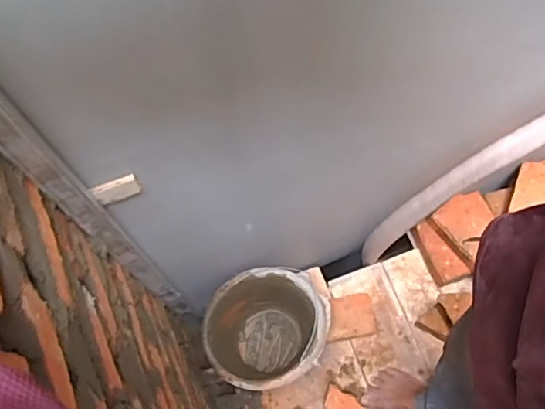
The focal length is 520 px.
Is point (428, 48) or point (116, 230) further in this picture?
point (116, 230)

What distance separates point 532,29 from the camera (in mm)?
741

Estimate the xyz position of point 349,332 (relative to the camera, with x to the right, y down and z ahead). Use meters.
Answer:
(0.185, 0.307, 1.241)

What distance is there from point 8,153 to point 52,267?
0.117 metres

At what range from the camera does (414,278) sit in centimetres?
131.6

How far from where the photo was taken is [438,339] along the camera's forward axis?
4.081 ft

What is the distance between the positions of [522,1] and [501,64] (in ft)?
0.469

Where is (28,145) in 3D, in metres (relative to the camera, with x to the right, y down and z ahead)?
(-0.237, -0.057, 0.523)

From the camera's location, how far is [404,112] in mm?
776

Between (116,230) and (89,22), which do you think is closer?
(89,22)

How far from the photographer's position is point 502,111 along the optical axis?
972mm

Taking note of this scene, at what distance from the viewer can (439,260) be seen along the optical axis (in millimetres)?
1293

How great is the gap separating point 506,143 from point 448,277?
1.355ft

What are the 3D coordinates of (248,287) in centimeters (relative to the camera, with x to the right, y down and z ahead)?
(-5.2, 18.5, 116.6)

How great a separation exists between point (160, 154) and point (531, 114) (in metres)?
0.750

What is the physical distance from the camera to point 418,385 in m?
1.204

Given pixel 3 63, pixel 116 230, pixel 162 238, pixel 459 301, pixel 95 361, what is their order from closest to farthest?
1. pixel 3 63
2. pixel 95 361
3. pixel 116 230
4. pixel 162 238
5. pixel 459 301

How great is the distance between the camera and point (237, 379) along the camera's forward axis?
1.056 m

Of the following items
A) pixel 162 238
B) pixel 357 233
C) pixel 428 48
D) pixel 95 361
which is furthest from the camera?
pixel 357 233

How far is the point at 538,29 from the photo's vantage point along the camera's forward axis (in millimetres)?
750

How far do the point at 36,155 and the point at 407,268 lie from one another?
39.66 inches

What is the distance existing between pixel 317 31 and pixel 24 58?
0.302m

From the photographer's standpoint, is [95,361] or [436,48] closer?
[95,361]
